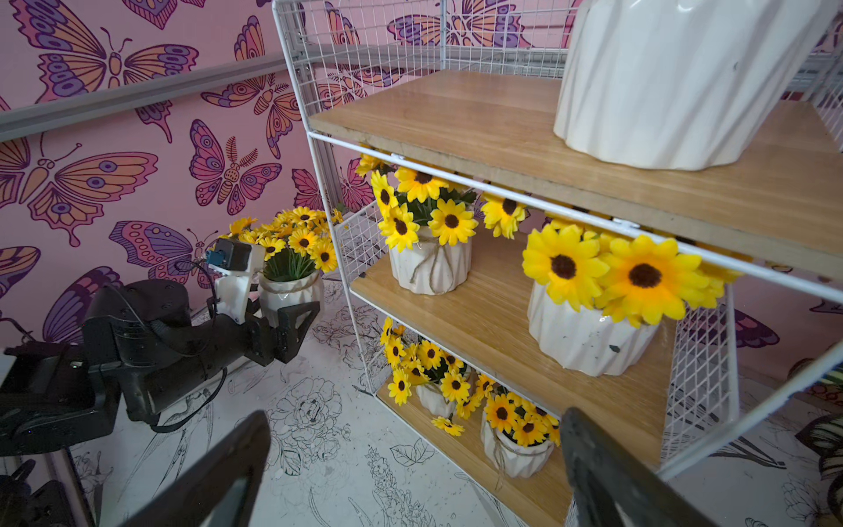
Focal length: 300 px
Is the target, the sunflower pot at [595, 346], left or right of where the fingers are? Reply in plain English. To center on the sunflower pot at [595, 346], the arm must translate right.
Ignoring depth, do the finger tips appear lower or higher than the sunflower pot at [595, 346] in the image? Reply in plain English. The finger tips are lower in the image.
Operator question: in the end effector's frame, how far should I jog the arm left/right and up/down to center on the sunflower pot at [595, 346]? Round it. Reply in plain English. In the gripper's frame, pointing the fingers straight at the sunflower pot at [595, 346] calls for a shift of 13 cm to the right and 6 cm down.
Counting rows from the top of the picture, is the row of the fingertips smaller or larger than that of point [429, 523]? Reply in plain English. The row number is smaller for the fingertips.
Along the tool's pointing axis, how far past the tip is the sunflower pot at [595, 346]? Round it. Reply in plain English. The remaining forward travel before the fingers are even with the sunflower pot at [595, 346] is 10 cm.
